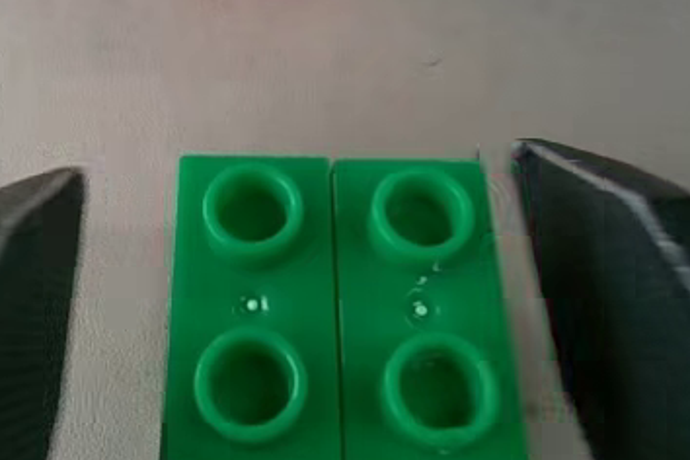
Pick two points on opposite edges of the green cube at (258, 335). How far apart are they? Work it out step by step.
Physical span ≈ 1.8 cm
Opposite edges: (170, 335), (336, 335)
Apparent span = 336 - 170 = 166 px
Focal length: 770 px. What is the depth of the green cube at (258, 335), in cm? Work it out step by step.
Distance from the camera = focal length × physical span / apparent span = 770 × 1.8 / 166 = 8.3 cm
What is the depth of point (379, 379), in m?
0.082
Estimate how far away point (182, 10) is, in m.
0.142
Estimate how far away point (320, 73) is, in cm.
13.5
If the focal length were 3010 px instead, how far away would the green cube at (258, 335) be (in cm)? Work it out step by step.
Distance from the camera = focal length × physical span / apparent span = 3010 × 1.8 / 166 = 32.6 cm
